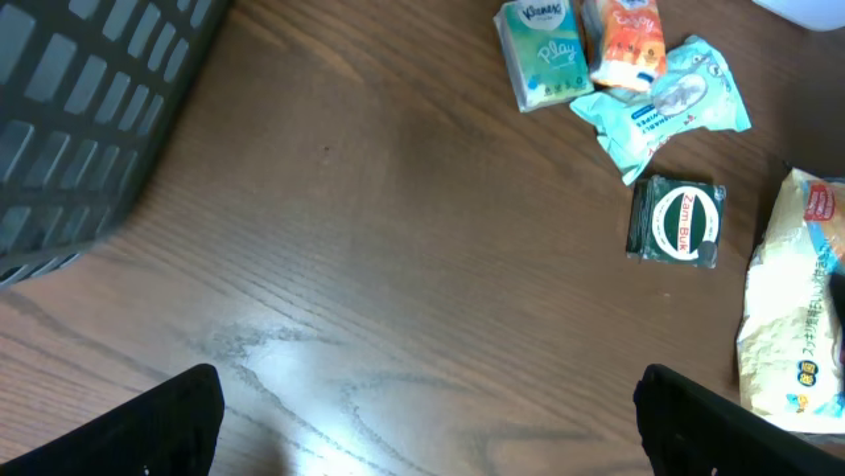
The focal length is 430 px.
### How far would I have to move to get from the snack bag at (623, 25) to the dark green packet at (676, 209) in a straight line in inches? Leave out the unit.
5.4

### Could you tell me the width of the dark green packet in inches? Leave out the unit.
2.5

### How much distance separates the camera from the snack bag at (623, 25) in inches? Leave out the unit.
11.4

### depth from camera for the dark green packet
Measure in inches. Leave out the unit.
12.7

